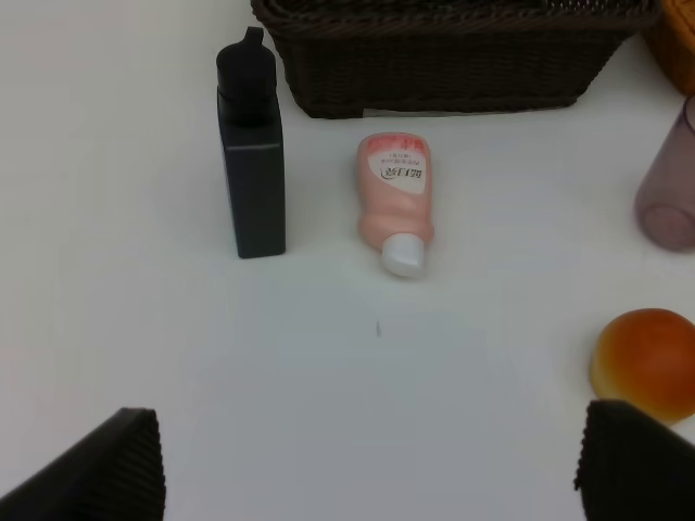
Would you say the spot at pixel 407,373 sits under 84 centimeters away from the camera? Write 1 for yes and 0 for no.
1
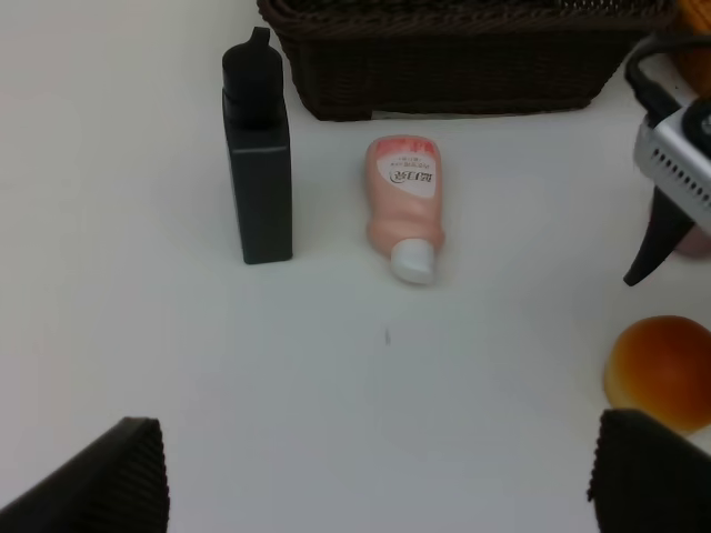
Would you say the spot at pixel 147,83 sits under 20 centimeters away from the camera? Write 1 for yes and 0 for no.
0
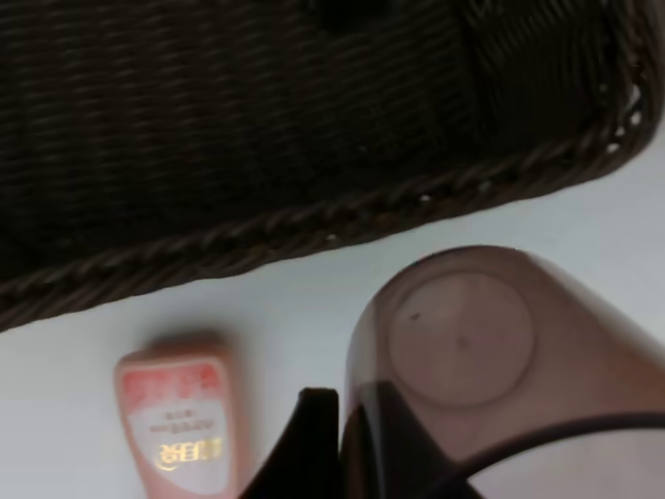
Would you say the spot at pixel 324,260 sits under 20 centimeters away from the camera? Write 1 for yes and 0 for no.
0
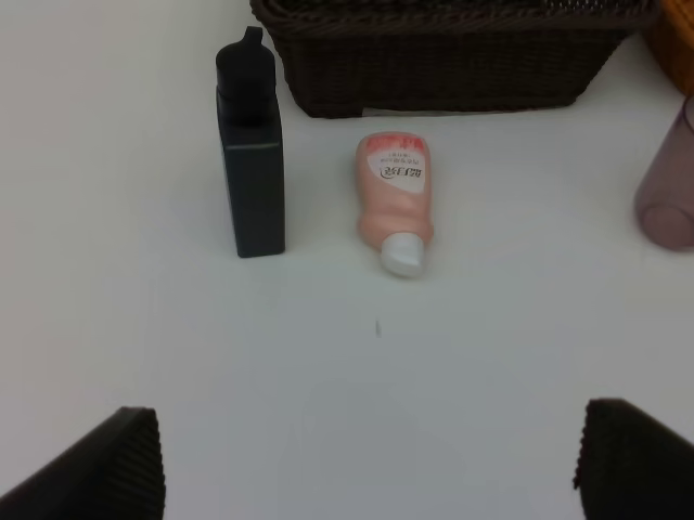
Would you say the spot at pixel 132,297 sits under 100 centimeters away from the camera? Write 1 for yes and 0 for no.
1
